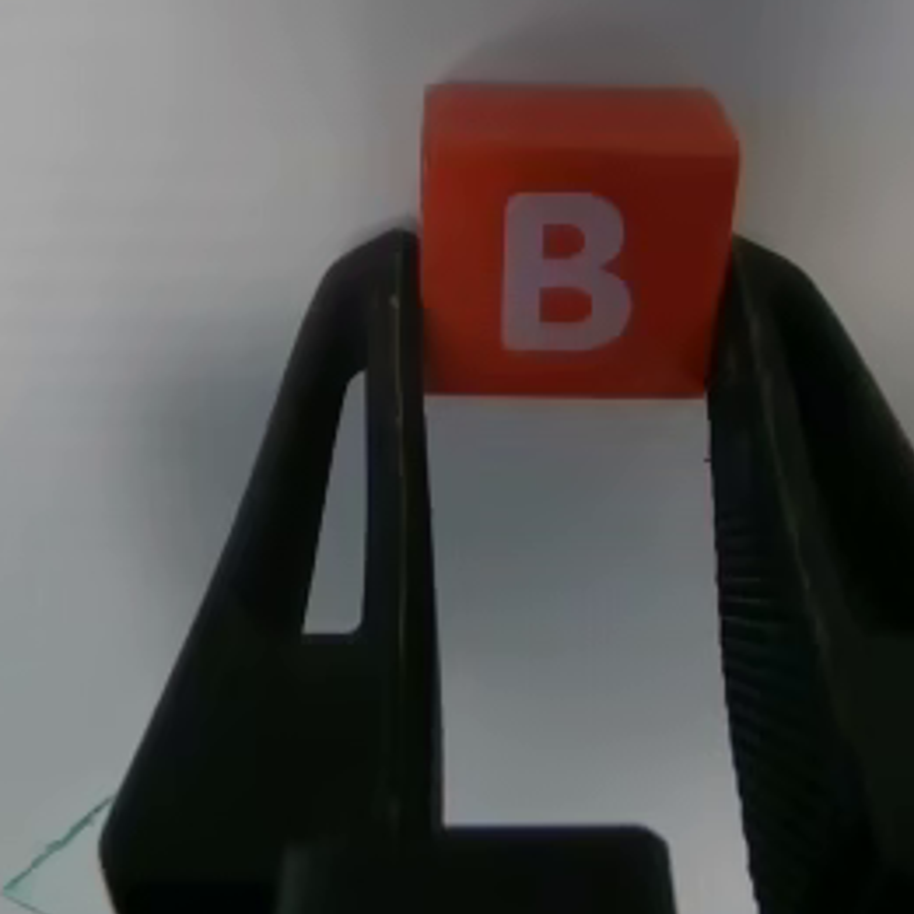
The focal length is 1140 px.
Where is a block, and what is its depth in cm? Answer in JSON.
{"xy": [576, 197], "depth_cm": 10.6}
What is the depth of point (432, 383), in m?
0.118
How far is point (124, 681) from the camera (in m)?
0.161
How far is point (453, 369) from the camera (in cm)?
11.7
